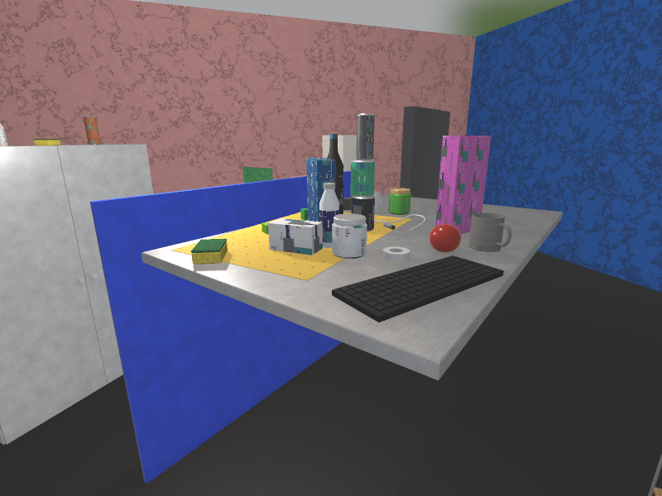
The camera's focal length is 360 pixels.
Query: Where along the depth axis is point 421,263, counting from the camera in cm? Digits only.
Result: 86.1
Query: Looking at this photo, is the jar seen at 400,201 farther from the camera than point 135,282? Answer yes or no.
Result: yes
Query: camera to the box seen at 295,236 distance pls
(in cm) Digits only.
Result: 92.2
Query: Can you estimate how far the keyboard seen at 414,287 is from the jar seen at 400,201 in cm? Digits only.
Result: 76.7
